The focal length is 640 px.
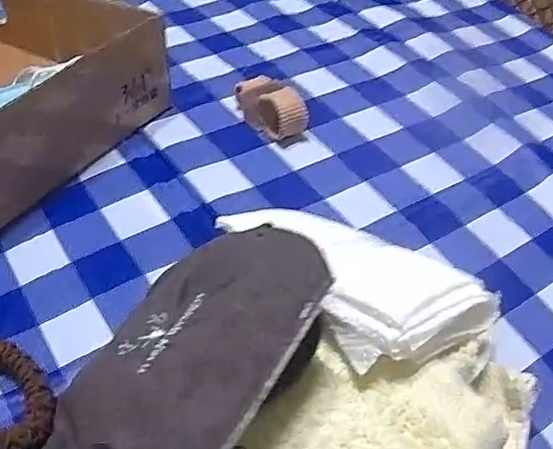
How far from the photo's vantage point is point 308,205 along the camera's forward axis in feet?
1.10

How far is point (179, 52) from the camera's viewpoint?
44.7 centimetres

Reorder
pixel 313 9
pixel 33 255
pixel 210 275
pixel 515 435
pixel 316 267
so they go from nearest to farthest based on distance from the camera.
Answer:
pixel 316 267, pixel 210 275, pixel 515 435, pixel 33 255, pixel 313 9

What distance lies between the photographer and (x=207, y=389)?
16.5cm

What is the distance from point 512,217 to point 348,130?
0.11 meters

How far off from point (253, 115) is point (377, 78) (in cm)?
10.6

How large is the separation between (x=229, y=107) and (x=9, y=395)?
8.95 inches

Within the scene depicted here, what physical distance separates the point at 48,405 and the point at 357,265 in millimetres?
132

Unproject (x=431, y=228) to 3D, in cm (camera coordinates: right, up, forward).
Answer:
(8.2, -0.1, 32.9)

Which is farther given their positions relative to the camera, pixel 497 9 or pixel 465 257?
pixel 497 9

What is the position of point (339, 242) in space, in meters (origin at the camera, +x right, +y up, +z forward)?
(0.024, -0.007, 0.248)

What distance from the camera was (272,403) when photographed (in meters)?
0.20

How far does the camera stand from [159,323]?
205 mm

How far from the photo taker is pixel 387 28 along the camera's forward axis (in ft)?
1.60

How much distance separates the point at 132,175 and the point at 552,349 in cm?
23.8

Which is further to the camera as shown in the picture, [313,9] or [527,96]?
[313,9]

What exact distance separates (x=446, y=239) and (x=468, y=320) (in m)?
0.11

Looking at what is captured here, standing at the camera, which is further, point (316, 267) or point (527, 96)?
point (527, 96)

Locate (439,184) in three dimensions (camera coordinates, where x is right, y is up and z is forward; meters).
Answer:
(0.093, 0.024, 0.355)

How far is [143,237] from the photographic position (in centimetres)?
31.3

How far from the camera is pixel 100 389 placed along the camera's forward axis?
7.76 inches

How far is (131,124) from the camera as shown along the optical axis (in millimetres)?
367

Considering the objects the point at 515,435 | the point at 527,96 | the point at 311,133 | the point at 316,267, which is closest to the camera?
the point at 316,267
